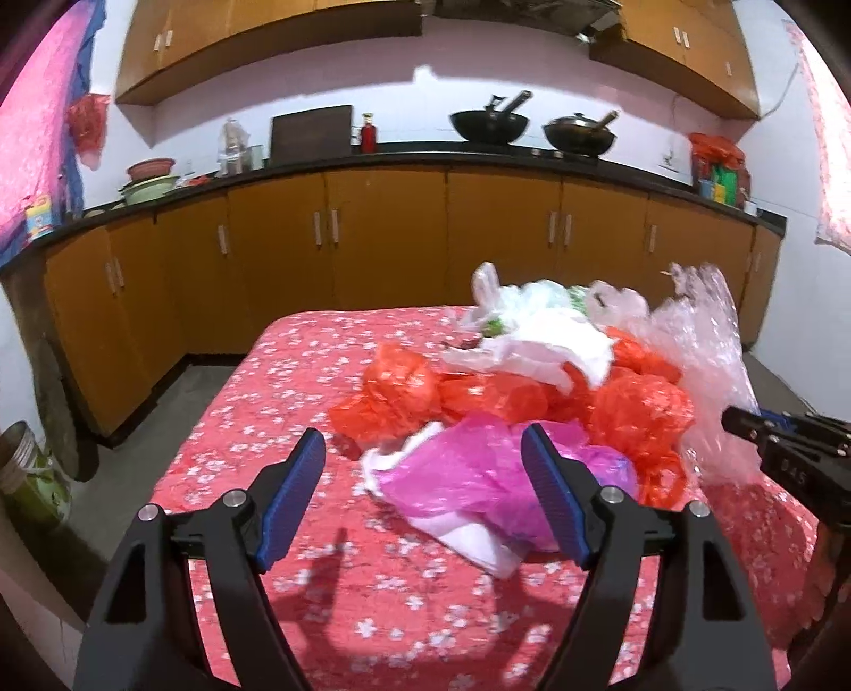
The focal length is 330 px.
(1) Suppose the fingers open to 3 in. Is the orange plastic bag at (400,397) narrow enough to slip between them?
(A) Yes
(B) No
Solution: A
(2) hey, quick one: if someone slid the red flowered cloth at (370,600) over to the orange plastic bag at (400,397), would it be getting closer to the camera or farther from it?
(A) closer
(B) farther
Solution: B
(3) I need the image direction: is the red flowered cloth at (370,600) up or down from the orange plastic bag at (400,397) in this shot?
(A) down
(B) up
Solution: A
